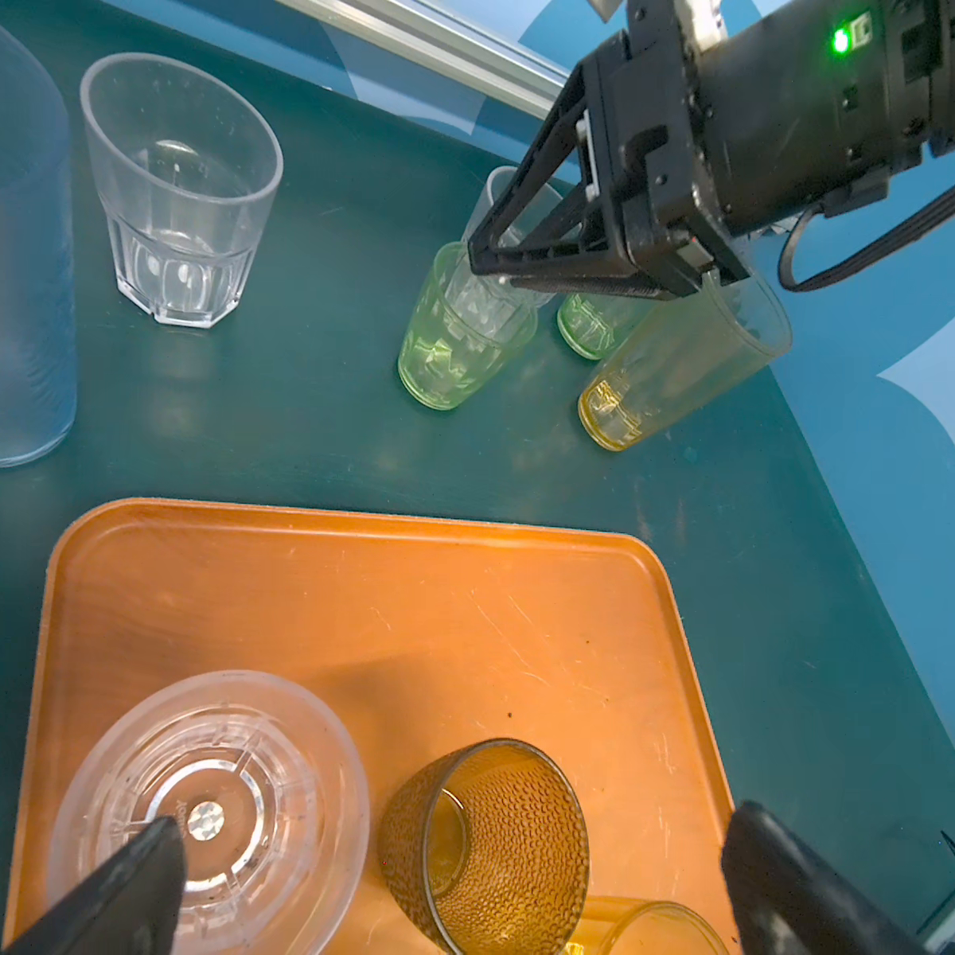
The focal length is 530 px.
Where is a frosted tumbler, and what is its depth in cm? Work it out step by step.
Location: (153, 187)
Opposite edges: (102, 203), (282, 165)
Size in the image = sqrt((282 - 102)^2 + (203 - 165)^2) = 184 px
True size: about 8.3 cm
Depth = focal length * true size / size in the image = 530 * 8.3 / 184 = 23.9 cm
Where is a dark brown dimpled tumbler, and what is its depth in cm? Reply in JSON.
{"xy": [481, 830], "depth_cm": 25.8}
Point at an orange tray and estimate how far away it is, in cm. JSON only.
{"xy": [460, 634], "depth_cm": 30.9}
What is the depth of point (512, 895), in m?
0.225
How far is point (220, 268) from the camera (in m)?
0.274
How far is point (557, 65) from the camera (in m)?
0.464
